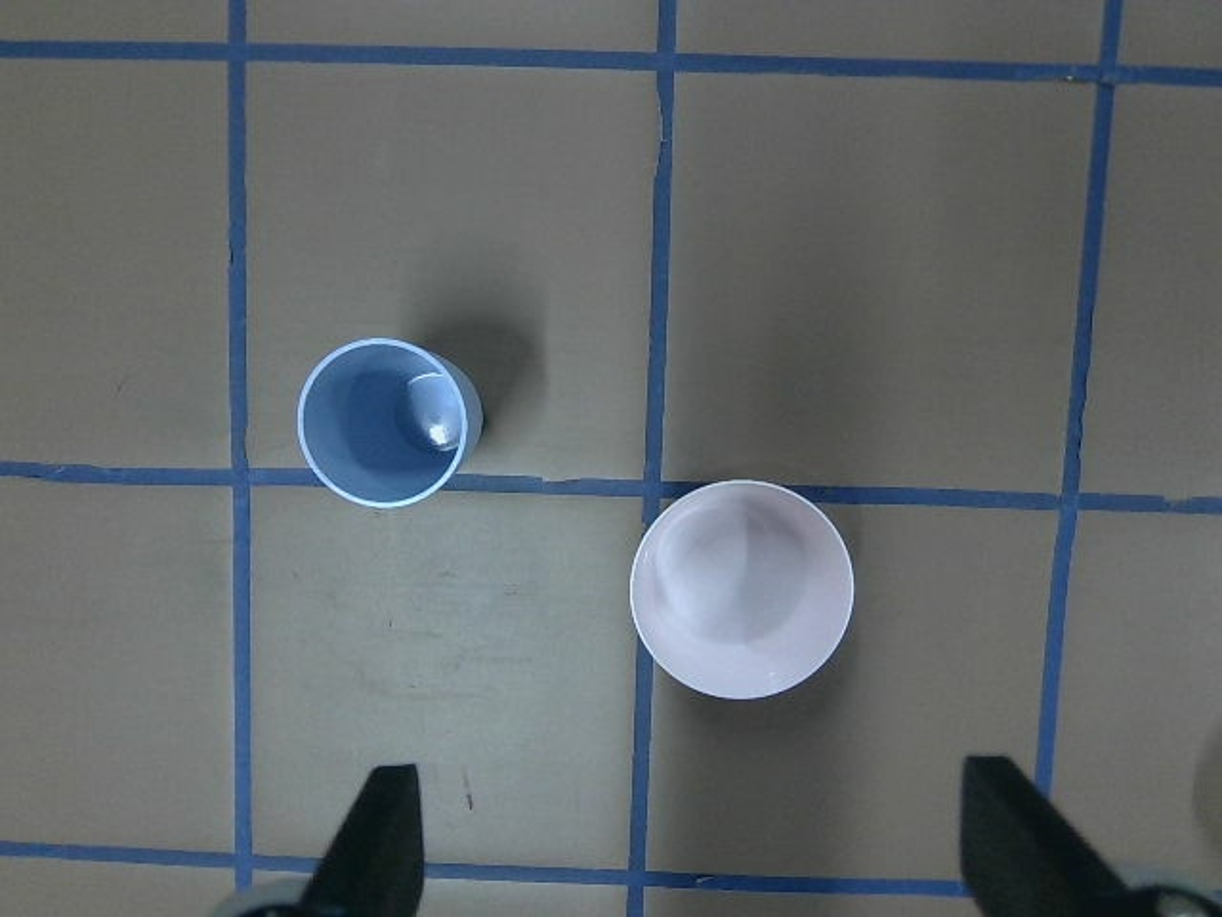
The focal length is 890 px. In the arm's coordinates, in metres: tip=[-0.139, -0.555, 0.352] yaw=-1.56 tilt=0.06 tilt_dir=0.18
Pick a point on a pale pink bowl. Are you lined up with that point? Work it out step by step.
Pale pink bowl: at (741, 589)
Going straight down, the gripper lands at: (650, 538)
Error right in the picture ~ 0.053 m
Error up in the picture ~ -0.036 m
Picture right, in the arm's axes = (cos(yaw), sin(yaw)) = (cos(-1.56), sin(-1.56)) = (0.011, -1.000)
Picture up, in the arm's axes = (-sin(yaw), cos(yaw)) = (1.000, 0.011)
Move = error right * picture right + error up * picture up = 0.053 * (0.011, -1.000) + (-0.036) * (1.000, 0.011) = (-0.035, -0.053) m
New position = tip + move = (-0.139, -0.555) + (-0.035, -0.053) = (-0.174, -0.608) m
Distance to move = sqrt((-0.035)**2 + (-0.053)**2) = 0.064 m
Lined up (within 0.02 m)? 0.064 >= 0.02, so no
